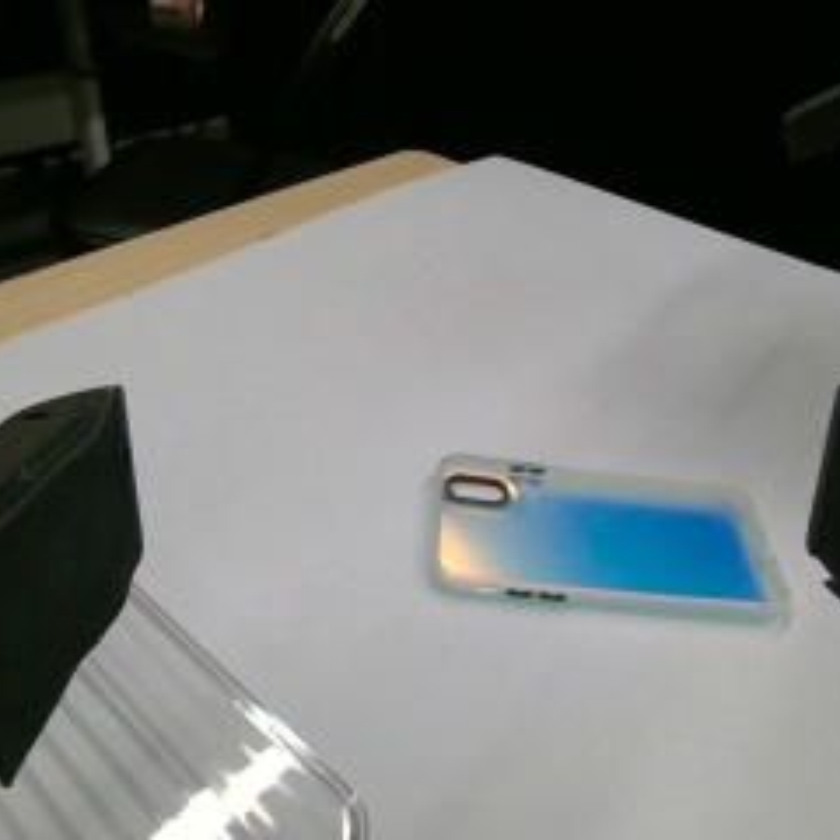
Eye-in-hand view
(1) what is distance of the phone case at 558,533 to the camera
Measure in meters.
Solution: 0.335 m
